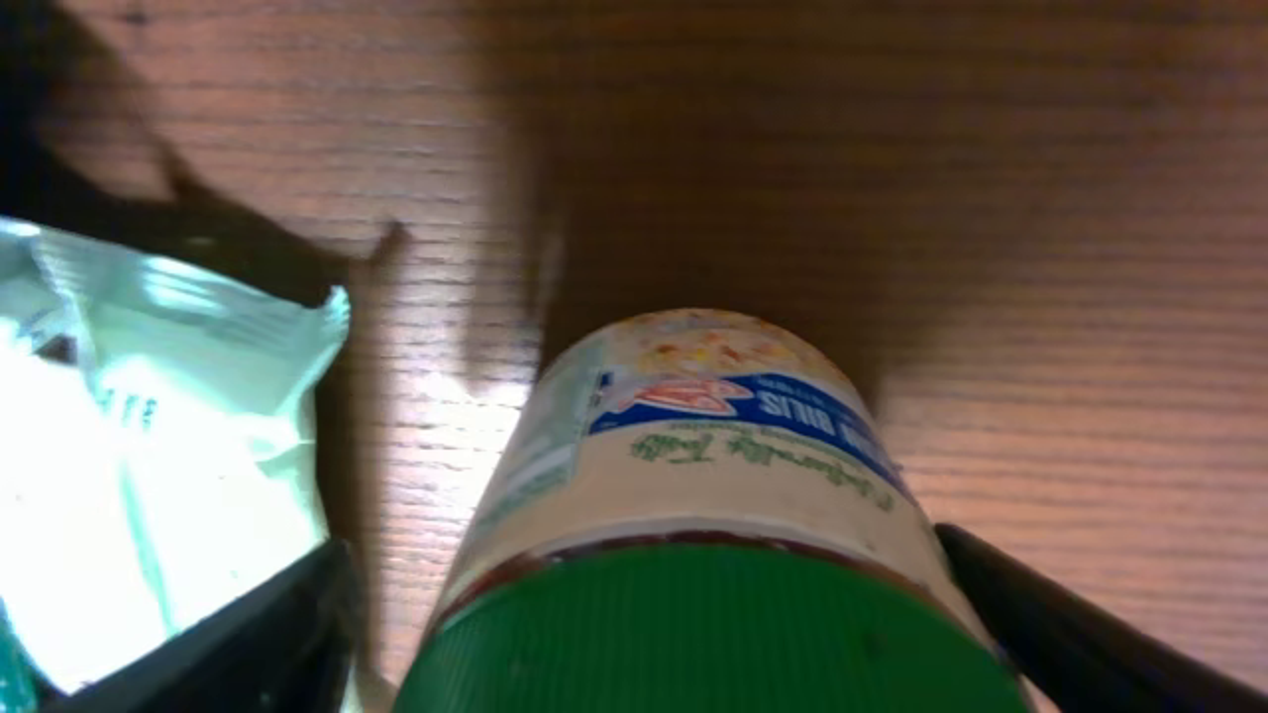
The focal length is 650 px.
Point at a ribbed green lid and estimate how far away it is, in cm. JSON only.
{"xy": [666, 626], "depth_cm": 5.1}
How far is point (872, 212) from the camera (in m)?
0.102
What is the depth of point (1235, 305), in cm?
10.4
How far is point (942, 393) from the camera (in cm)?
11.4
